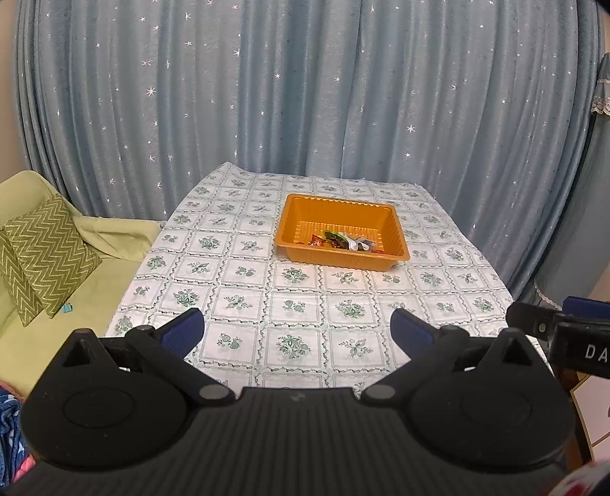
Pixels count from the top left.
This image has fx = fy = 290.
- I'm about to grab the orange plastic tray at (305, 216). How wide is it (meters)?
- 0.276 m
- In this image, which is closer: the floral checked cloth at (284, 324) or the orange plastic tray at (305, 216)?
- The floral checked cloth
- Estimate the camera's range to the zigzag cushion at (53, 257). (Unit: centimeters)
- 78.5 cm
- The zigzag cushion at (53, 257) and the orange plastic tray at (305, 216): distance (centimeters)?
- 95.7 cm
